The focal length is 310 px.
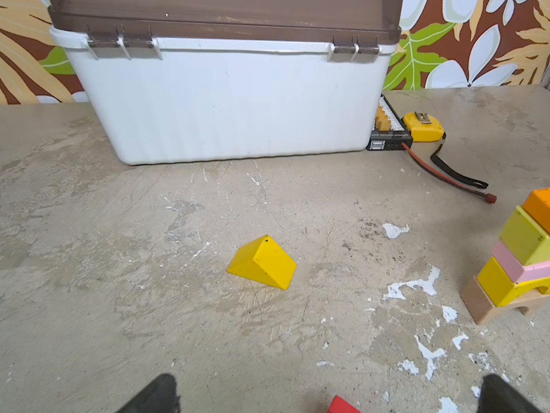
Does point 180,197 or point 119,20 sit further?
point 180,197

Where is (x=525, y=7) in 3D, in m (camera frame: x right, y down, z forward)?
(0.499, -0.372, 0.546)

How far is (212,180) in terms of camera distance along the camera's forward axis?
14.92 inches

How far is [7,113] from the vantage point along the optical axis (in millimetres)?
483

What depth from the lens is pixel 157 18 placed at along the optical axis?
29.9 cm

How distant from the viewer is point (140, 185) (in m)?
0.37

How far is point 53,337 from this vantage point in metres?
0.25

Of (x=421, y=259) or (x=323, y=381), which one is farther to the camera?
(x=421, y=259)

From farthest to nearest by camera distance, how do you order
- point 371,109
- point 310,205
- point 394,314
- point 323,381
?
point 371,109 > point 310,205 > point 394,314 > point 323,381

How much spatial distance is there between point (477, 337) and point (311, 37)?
0.990 feet

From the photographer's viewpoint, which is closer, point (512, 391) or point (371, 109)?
point (512, 391)

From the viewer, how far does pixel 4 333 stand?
25.5cm

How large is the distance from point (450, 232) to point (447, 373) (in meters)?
0.15

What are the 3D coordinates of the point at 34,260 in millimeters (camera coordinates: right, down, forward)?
(-202, 45, 302)

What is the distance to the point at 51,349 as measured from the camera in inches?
9.63

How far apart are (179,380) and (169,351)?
0.02 m

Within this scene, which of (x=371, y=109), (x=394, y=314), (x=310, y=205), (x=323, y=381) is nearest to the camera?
(x=323, y=381)

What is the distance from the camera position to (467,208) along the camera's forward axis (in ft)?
1.11

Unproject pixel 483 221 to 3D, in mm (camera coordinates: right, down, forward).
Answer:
(244, 17, 321)

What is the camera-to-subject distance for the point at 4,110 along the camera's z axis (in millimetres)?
488

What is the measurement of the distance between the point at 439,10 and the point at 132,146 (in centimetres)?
55.7

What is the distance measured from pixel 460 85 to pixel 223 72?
57.2cm

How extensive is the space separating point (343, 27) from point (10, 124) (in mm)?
436
